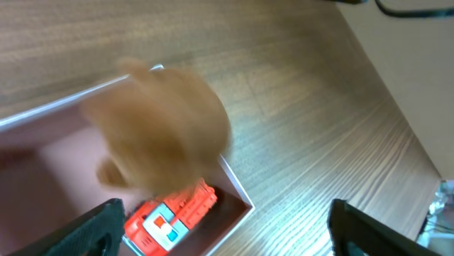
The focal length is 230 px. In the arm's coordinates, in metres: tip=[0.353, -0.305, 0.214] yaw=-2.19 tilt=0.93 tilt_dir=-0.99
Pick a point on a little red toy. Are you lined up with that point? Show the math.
Little red toy: at (163, 220)
Where the gripper would land if lowered straight down: (156, 215)
Error right in the picture: about 0.008 m
Error up in the picture: about -0.004 m
Picture right, in the arm's axes = (cos(yaw), sin(yaw)) = (cos(-2.19), sin(-2.19)) = (-0.580, -0.814)
Picture up, in the arm's axes = (-sin(yaw), cos(yaw)) = (0.814, -0.580)
Move = error right * picture right + error up * picture up = 0.008 * (-0.580, -0.814) + (-0.004) * (0.814, -0.580) = (-0.008, -0.004) m
Target = tip + move = (0.353, -0.305) + (-0.008, -0.004) = (0.345, -0.309) m
Length of the move = sqrt((-0.008)^2 + (-0.004)^2) = 0.009 m
Lined up (within 0.02 m)? 0.009 < 0.02, so yes
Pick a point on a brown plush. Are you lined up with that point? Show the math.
Brown plush: at (174, 145)
Where the gripper would land if lowered straight down: (156, 215)
Error right in the picture: about -0.007 m, ignoring height (the point only appears right of the landing spot because of the viewpoint)
Error up in the picture: about 0.049 m
Picture right, in the arm's axes = (cos(yaw), sin(yaw)) = (cos(-2.19), sin(-2.19)) = (-0.580, -0.814)
Picture up, in the arm's axes = (-sin(yaw), cos(yaw)) = (0.814, -0.580)
Move = error right * picture right + error up * picture up = -0.007 * (-0.580, -0.814) + 0.049 * (0.814, -0.580) = (0.044, -0.023) m
Target = tip + move = (0.353, -0.305) + (0.044, -0.023) = (0.397, -0.328) m
Length of the move = sqrt(0.044^2 + (-0.023)^2) = 0.050 m
Lined up (within 0.02 m)? 0.050 >= 0.02, so no
